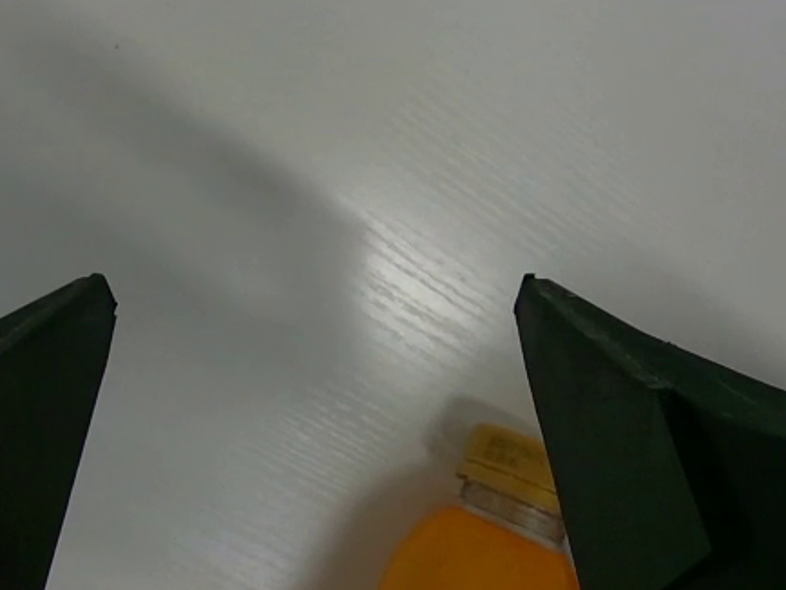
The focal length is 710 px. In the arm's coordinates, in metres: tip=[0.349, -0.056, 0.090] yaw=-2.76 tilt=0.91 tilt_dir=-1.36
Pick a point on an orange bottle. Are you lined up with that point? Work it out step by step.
Orange bottle: at (484, 572)
Going straight down, the gripper lands at: (268, 270)
Offset right in the image ≈ 0.060 m
Offset up in the image ≈ -0.090 m
Image right, in the arm's axes = (cos(yaw), sin(yaw)) = (cos(-2.76), sin(-2.76)) = (-0.928, -0.372)
Image up, in the arm's axes = (-sin(yaw), cos(yaw)) = (0.372, -0.928)
Move = offset right × image right + offset up × image up = 0.060 × (-0.928, -0.372) + (-0.090) × (0.372, -0.928) = (-0.089, 0.061) m
Goal = tip + move = (0.349, -0.056) + (-0.089, 0.061) = (0.260, 0.005) m
Length of the move = √((-0.089)² + 0.061²) = 0.108 m
Lined up (within 0.02 m)? 0.108 ≥ 0.02, so no
